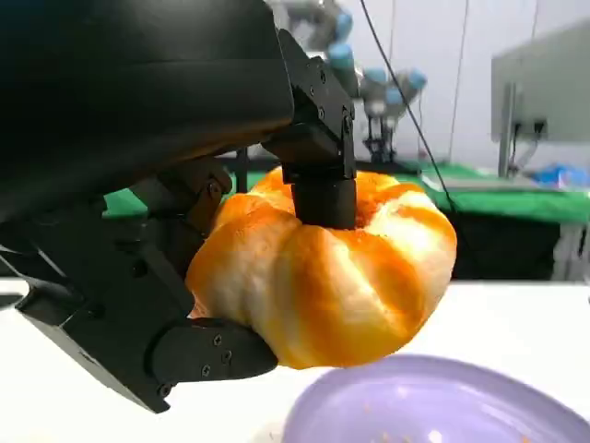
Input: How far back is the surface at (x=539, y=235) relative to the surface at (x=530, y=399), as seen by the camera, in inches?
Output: 21
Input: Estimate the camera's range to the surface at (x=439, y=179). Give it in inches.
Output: 36
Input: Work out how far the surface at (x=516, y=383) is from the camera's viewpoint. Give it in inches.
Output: 11
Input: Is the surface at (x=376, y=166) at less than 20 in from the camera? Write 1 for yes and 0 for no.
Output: 0
